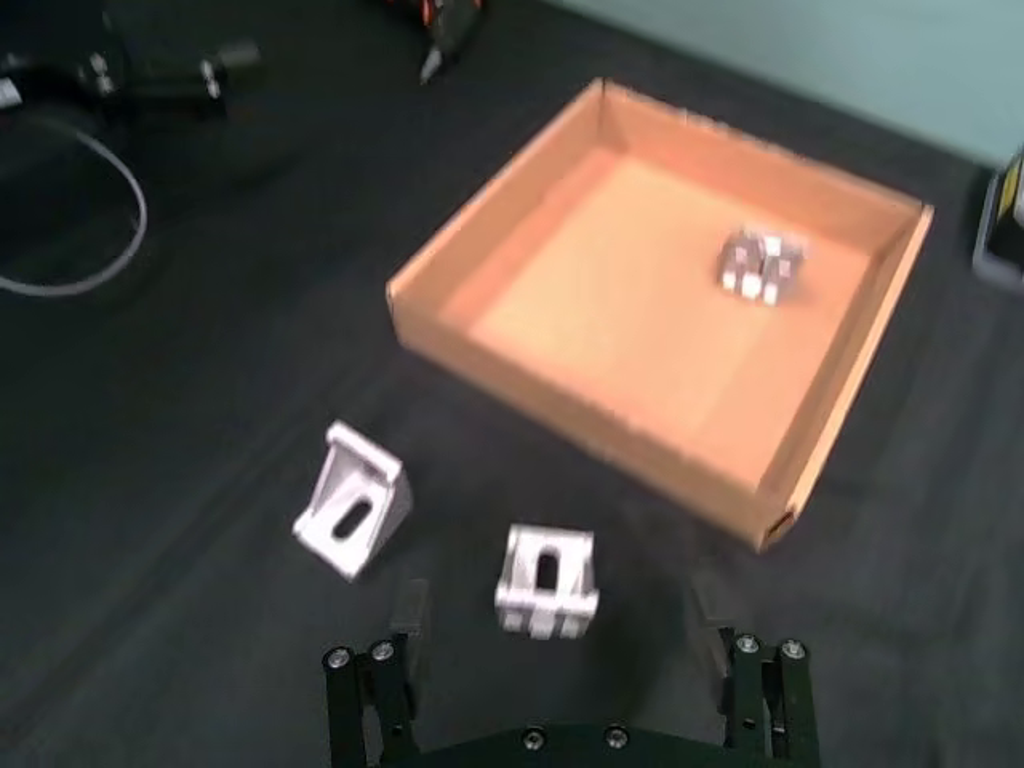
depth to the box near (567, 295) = 0.34m
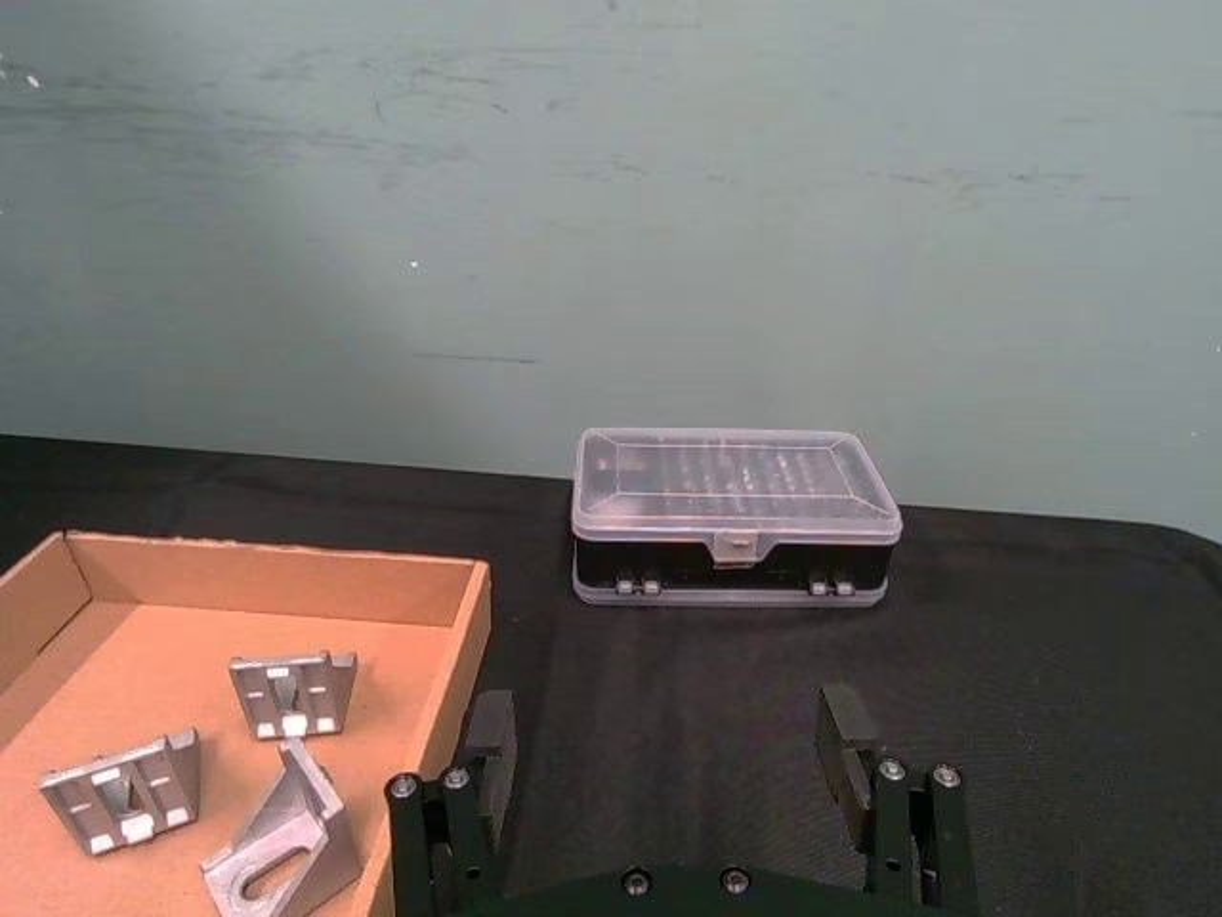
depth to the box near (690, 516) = 0.35m
